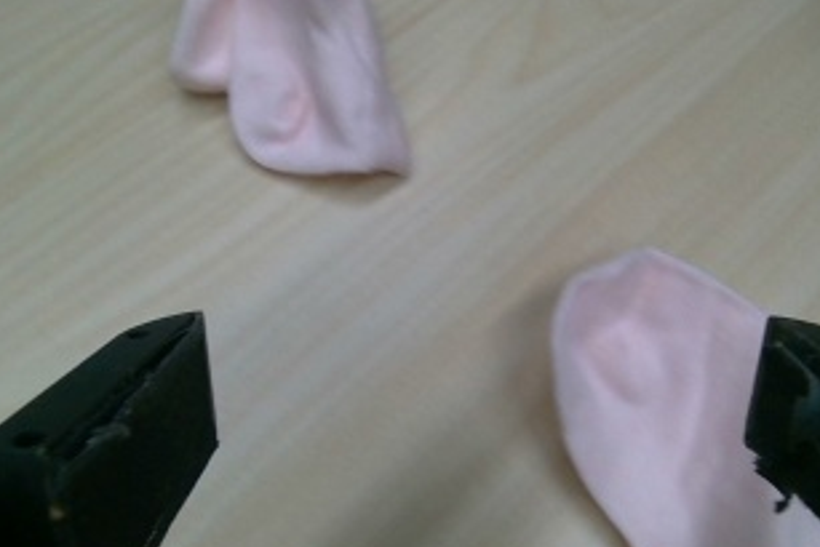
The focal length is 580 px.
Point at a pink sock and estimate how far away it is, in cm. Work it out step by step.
Pixel: (276, 44)
Endpoints: (177, 81), (385, 81)
Size in pixels = 385 − 177 = 208 px
Physical size ≈ 7.9 cm
Distance = focal length × physical size / size in pixels = 580 × 7.9 / 208 = 22.0 cm
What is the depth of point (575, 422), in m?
0.18
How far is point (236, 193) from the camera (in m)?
0.20
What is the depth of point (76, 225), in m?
0.20
